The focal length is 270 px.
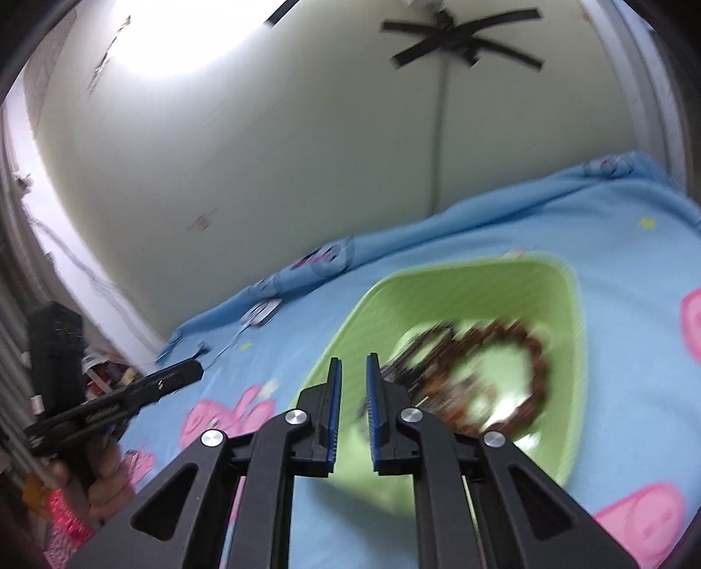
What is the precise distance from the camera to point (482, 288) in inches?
7.59

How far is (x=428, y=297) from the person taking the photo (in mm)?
228

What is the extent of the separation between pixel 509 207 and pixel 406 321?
0.19 m

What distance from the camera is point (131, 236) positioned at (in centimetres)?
48.8

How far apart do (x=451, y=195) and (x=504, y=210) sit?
0.08 meters

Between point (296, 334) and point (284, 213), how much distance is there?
189 mm

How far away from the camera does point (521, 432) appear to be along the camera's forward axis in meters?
0.12

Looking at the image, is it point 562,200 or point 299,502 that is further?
point 562,200

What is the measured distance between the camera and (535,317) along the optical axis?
168 mm

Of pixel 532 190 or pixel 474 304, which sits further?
pixel 532 190

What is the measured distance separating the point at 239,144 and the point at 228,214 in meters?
0.13

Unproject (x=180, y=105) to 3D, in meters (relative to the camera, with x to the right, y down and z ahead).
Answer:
(-0.284, -0.318, 0.286)

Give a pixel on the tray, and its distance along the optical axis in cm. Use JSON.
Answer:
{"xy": [473, 285], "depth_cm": 19.6}

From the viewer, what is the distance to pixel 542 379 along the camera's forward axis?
0.413 feet

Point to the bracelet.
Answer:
(537, 350)

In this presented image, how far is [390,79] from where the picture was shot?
24.7 centimetres

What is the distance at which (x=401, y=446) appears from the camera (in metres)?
0.07

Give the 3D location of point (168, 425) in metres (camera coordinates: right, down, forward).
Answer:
(-0.333, 0.228, 0.361)

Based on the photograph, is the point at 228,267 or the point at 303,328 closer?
the point at 303,328
